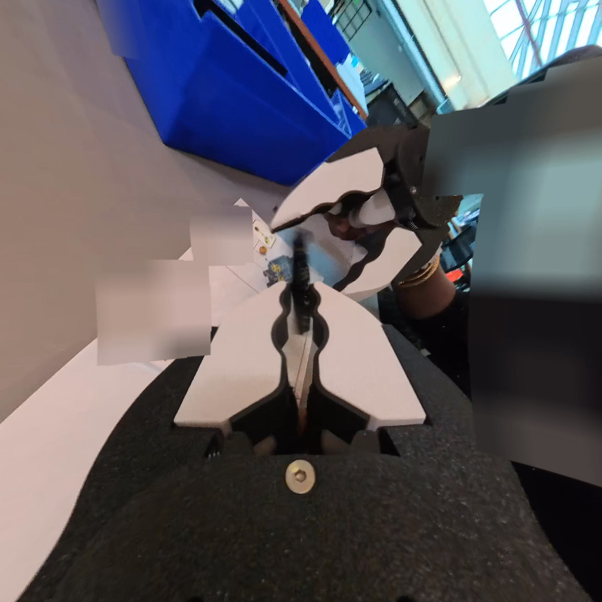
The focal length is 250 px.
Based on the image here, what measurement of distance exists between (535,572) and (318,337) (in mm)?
76

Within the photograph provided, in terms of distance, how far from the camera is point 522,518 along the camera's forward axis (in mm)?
47

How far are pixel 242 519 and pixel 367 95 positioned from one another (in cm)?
366.5

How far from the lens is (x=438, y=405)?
0.218ft

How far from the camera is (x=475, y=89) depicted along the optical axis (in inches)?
193.76

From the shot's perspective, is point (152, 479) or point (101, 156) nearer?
point (152, 479)

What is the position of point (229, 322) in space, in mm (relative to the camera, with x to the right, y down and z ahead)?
(-27, 8, 97)

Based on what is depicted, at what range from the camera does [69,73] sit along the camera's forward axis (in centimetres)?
18.7

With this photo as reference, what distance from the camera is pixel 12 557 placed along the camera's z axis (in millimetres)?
79

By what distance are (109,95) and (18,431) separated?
0.814 ft

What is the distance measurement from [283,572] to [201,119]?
10.86 inches

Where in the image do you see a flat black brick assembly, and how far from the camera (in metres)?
(301, 270), 0.146 metres

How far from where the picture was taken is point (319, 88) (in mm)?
333

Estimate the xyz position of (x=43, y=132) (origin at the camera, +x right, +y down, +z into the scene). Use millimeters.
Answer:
(-155, -101, 152)

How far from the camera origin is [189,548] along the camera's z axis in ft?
0.135

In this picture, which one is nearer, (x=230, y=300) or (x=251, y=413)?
(x=251, y=413)

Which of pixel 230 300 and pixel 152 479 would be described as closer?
pixel 152 479

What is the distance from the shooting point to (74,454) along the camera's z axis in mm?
98
